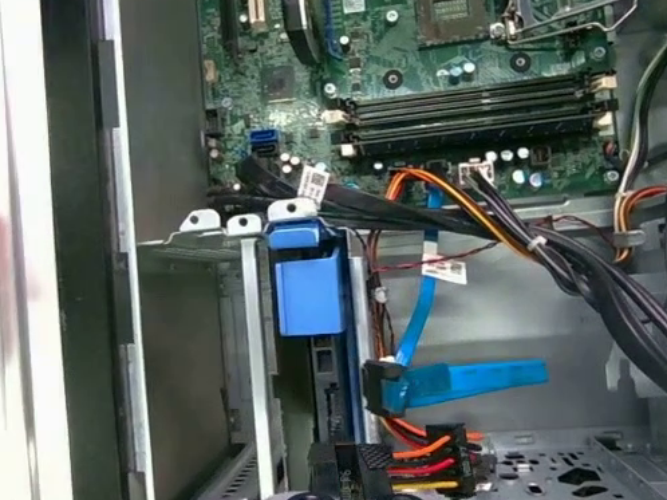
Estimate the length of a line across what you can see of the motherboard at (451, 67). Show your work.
True span ≈ 24.6 cm
Opposite edges: (204, 67), (614, 67)
Apparent span = 614 - 204 = 410 px
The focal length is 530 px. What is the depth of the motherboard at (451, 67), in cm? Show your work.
Distance from the camera = focal length × true span / apparent span = 530 × 24.6 / 410 = 31.8 cm
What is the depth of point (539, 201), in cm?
31.2
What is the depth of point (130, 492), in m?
0.182
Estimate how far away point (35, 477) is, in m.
0.374
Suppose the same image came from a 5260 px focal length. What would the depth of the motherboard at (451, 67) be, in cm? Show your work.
Distance from the camera = focal length × true span / apparent span = 5260 × 24.6 / 410 = 315.6 cm
